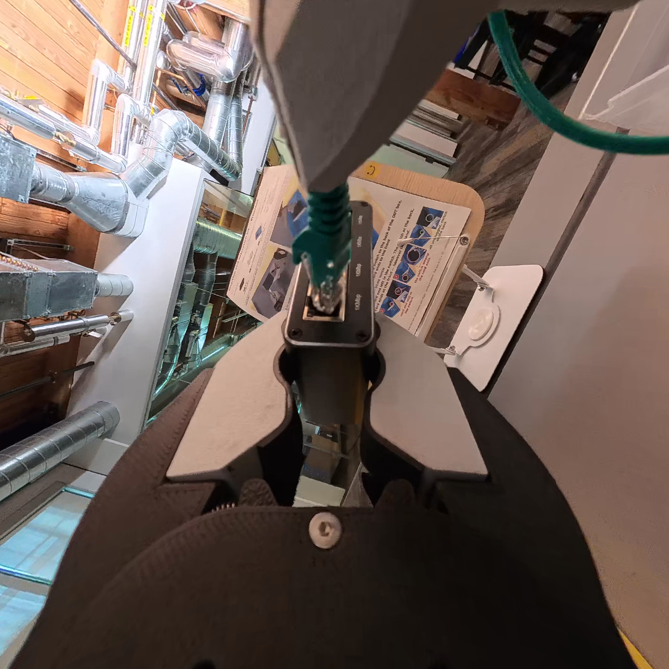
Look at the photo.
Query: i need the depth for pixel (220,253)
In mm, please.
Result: 4454 mm
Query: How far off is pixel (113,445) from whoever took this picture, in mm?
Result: 2898 mm
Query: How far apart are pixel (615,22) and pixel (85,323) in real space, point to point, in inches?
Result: 119.8 in
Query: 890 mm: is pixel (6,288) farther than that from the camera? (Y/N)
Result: Y
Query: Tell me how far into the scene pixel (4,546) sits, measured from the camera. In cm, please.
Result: 221.1 cm
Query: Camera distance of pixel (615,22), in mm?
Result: 463 mm
